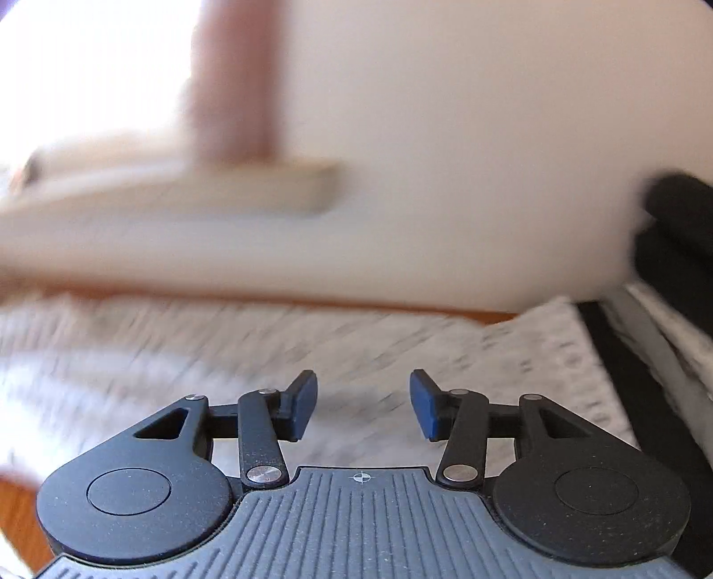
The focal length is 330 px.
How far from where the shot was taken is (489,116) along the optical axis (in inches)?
7.64

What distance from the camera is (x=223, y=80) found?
17.7cm

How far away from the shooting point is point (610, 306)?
24.4 centimetres

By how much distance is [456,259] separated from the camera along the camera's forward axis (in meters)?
0.259

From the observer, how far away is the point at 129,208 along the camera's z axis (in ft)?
0.756

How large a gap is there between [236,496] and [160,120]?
298mm

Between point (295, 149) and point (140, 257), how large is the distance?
7.18 inches

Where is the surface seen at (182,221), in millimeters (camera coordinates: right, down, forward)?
(-150, -68, 245)

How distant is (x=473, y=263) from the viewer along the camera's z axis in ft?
0.854

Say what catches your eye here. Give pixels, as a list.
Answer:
- cloth (401, 356)

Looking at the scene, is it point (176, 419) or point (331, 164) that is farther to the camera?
point (331, 164)

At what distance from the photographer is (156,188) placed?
210mm

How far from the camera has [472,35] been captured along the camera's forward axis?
6.37 inches

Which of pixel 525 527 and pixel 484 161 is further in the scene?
pixel 484 161

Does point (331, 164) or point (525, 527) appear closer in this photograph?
point (525, 527)

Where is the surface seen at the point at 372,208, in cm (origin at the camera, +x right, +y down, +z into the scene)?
(0.7, -6.9, 23.8)

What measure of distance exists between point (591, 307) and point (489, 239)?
0.378 ft

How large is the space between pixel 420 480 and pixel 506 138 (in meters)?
0.226
